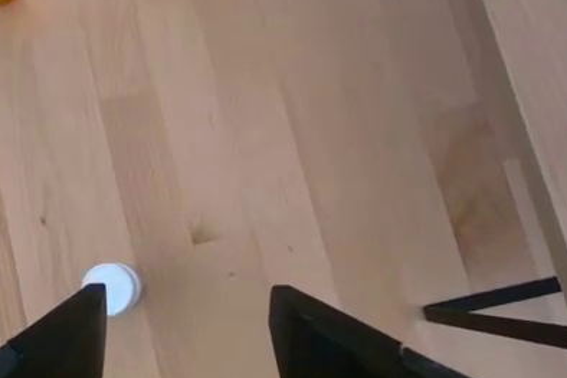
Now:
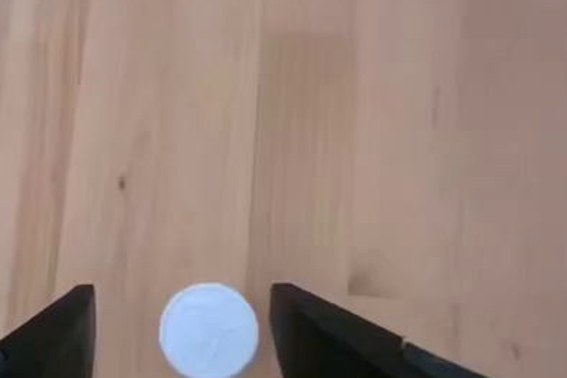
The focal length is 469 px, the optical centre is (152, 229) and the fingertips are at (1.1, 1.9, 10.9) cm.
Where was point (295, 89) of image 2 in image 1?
[129, 132]
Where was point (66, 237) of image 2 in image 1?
[19, 264]
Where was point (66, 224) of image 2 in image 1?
[17, 256]
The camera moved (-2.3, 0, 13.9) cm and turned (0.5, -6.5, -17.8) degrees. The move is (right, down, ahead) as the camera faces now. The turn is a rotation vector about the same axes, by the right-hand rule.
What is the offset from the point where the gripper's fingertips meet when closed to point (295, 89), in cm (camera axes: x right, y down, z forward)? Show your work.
Match in image 1: (129, 132)
Lens distortion: small
Without the rotation = (129, 132) rotated by (-0.5, 6.5, 17.8) degrees = (212, 142)
Disparity in x = 212 - 295 = -83 px
Pixels from centre = 212 - 152 = 60 px
Depth = (focal length * move right - pixels from centre * move ahead) / disparity = (469 * (-2.3) - 60 * 13.9) / (-83) = (-1078.7 - 834) / (-83) = -1912.7 / (-83) = 23.0 cm
Right of the camera = (x - centre x) * depth / focal length = (295 - 152) * 23.0 / 469 = 7.0 cm
Down from the camera = (y - centre y) * depth / focal length = (89 - 229) * 23.0 / 469 = -6.9 cm
Offset = (right, down, depth) - fingertips = (7.0, -6.9, 23.0) - (1.1, 1.9, 10.9) = (5.9, -8.8, 12.1) cm
Between the fingers? no
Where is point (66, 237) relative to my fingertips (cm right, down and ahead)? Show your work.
Match in image 1: (19, 264)
Lens distortion: small
Without the rotation = (19, 264) rotated by (-0.5, 6.5, 17.8) degrees = (69, 234)
Disparity in x = 69 - 66 = 3 px, too small to triangulate
Depth ~ 23.5 cm
Right of the camera = (x - centre x) * depth / focal length = (66 - 152) * 23.5 / 469 = -4.3 cm
Down from the camera = (y - centre y) * depth / focal length = (237 - 229) * 23.5 / 469 = 0.4 cm
Offset = (right, down, depth) - fingertips = (-4.3, 0.4, 23.5) - (1.1, 1.9, 10.9) = (-5.4, -1.5, 12.6) cm
Between the fingers? no
